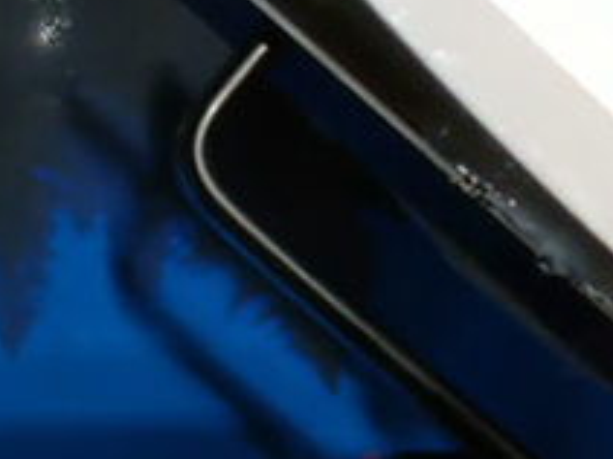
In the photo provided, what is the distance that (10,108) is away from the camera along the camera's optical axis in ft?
1.15

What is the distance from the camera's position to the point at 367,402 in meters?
0.37

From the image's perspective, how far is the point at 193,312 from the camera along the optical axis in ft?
1.19

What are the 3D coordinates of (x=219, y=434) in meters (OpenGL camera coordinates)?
(-0.024, -0.057, -0.365)

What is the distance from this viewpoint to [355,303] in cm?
37.2

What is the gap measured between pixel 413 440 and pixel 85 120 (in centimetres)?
12.9

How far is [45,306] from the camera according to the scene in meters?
0.35

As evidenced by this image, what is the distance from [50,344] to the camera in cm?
35.4

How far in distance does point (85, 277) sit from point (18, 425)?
43 mm

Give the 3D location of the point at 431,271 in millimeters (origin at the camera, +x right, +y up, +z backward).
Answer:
(35, -12, -378)

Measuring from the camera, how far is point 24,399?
13.86 inches

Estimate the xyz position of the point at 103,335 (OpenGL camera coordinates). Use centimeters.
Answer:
(-5.6, -2.9, -35.7)

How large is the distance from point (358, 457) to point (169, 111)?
0.363 ft

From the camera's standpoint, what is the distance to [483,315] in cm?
38.1

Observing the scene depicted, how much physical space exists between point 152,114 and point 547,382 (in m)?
0.14

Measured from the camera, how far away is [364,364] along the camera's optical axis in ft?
1.22
